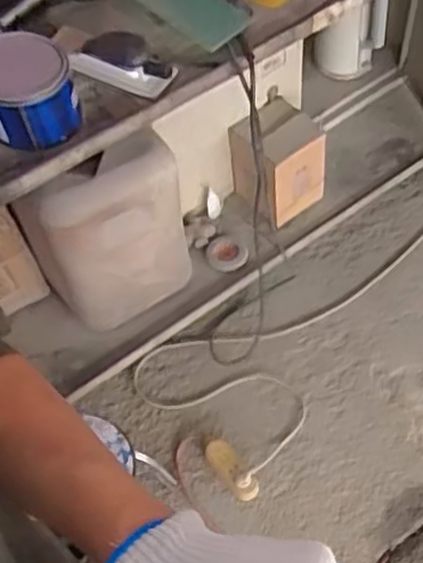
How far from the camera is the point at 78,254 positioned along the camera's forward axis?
4.162 feet

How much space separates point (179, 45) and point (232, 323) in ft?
2.35

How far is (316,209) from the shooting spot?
1.79 m

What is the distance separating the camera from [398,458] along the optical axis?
4.930 feet

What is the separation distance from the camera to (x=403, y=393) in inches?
63.20

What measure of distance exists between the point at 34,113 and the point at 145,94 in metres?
0.18

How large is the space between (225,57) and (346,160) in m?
0.73

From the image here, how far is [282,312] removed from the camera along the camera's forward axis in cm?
175.8

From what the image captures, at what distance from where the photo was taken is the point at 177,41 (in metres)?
1.18

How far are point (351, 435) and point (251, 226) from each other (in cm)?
56.9

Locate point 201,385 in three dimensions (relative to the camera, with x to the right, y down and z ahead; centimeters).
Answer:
(-2.3, 24.9, 161.7)

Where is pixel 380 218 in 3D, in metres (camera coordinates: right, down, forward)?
(0.475, -0.171, 1.930)

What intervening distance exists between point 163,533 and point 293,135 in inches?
55.61

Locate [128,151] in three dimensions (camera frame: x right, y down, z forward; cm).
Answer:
(-13.5, -21.4, 131.6)

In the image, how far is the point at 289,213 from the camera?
1647 millimetres

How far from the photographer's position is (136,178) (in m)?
1.30

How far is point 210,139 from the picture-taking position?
173.7 cm
